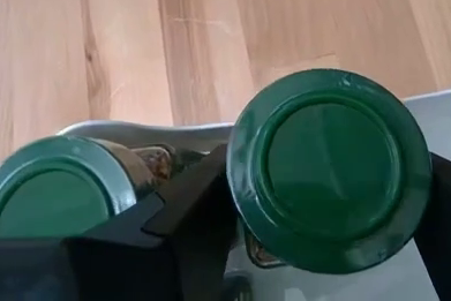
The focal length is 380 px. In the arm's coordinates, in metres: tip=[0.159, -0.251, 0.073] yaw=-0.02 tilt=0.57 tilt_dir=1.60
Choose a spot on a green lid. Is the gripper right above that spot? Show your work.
Green lid: at (329, 158)
Where the gripper would land: (312, 162)
Error right in the image ≈ 0.002 m
Error up in the image ≈ 0.000 m
Image right, in the arm's axes = (cos(yaw), sin(yaw)) = (cos(-0.02), sin(-0.02)) = (1.000, -0.020)
Image up, in the arm's axes = (-sin(yaw), cos(yaw)) = (0.020, 1.000)
Move = error right · image right + error up · image up = 0.002 · (1.000, -0.020) + 0.000 · (0.020, 1.000) = (0.002, 0.000) m
Goal = tip + move = (0.159, -0.251) + (0.002, 0.000) = (0.161, -0.251) m
Length of the move = √(0.002² + 0.000²) = 0.002 m
Lined up (within 0.02 m)? 0.002 < 0.02, so yes
